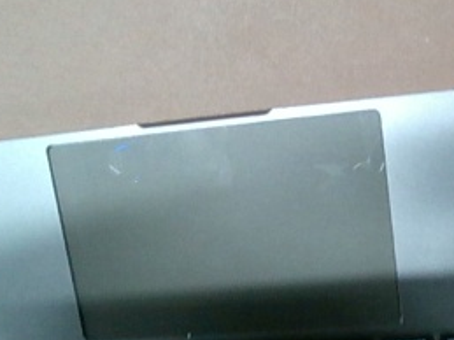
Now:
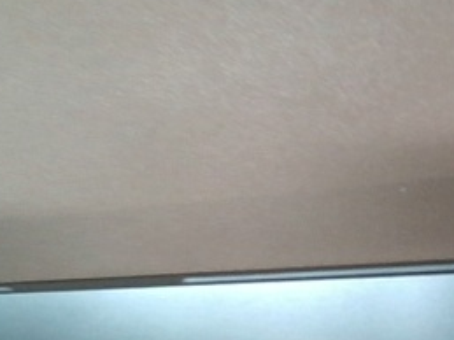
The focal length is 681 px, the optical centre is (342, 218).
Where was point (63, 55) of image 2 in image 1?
out of view
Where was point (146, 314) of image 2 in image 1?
[242, 138]
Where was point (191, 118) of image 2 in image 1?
out of view
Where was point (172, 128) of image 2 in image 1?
[257, 1]
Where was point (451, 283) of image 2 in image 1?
out of view
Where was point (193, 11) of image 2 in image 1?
out of view
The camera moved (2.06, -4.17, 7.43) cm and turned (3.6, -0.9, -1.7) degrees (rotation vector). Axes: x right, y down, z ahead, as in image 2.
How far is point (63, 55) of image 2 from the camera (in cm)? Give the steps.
Match in image 1: out of view, so can't triangulate
Depth ≈ 18.7 cm
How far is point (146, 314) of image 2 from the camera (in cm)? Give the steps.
Match in image 1: (242, 138)
Lens distortion: small
Corrected for the turn = (242, 138) rotated by (-3.6, 0.9, 1.7) degrees = (255, 178)
Parallax in y = 178 - 314 = -136 px
Pixels from centre = 178 - 218 = -40 px
Depth = (focal length * move down - pixels from centre * move ahead) / parallax = (681 * (-4.17) - (-40) * 7.43) / (-136) = (-2839.77 - (-297.2)) / (-136) = -2542.57 / (-136) = 18.7 cm
